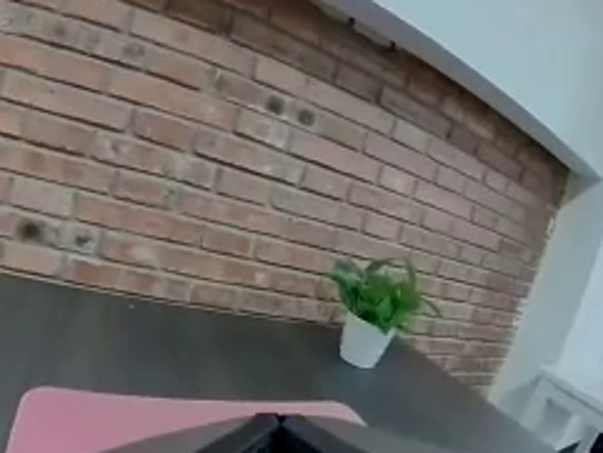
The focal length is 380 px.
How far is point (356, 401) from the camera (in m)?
0.582
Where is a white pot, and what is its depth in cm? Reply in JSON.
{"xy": [366, 344], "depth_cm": 71.2}
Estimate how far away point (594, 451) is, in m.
1.594
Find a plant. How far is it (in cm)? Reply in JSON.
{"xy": [384, 294], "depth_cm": 72.6}
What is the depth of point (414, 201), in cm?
93.3
